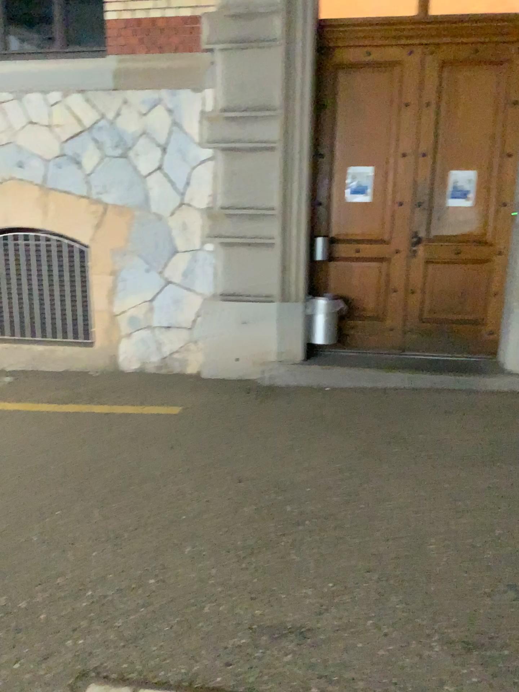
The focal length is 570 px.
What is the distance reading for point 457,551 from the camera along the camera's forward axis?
103 inches

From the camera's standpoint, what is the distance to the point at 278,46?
15.1ft

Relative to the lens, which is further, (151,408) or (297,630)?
(151,408)

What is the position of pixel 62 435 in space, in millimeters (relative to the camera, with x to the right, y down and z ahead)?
(-1390, 686, 4066)

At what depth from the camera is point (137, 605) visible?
90.8 inches

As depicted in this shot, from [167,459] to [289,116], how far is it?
289 cm

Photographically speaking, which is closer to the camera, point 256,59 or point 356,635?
point 356,635

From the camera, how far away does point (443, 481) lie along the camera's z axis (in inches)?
128

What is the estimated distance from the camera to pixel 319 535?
277 centimetres

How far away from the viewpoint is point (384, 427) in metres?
4.05

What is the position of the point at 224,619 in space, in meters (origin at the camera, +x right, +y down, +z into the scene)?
(-0.13, 1.09, 2.22)

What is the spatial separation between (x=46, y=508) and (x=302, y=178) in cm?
320

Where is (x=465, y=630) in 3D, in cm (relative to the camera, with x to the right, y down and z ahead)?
(77, 109, 214)

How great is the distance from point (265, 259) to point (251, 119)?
3.86 feet

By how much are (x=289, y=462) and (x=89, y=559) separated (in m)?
1.36

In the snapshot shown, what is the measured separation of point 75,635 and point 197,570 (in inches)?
22.2

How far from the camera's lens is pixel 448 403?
4480mm

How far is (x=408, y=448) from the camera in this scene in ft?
12.1

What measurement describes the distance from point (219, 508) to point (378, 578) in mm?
945

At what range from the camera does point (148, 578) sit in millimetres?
2475
